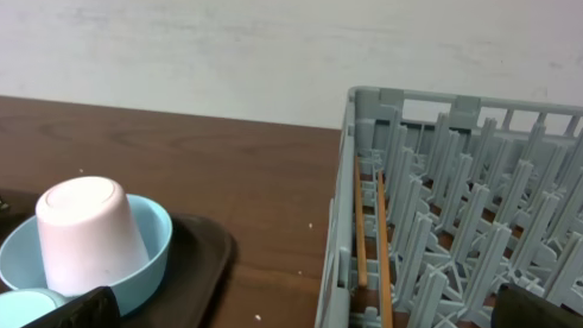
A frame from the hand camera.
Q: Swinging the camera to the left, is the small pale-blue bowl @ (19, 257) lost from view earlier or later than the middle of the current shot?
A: later
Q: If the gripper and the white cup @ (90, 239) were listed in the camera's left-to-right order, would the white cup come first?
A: yes
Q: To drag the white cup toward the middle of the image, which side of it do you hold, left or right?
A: right
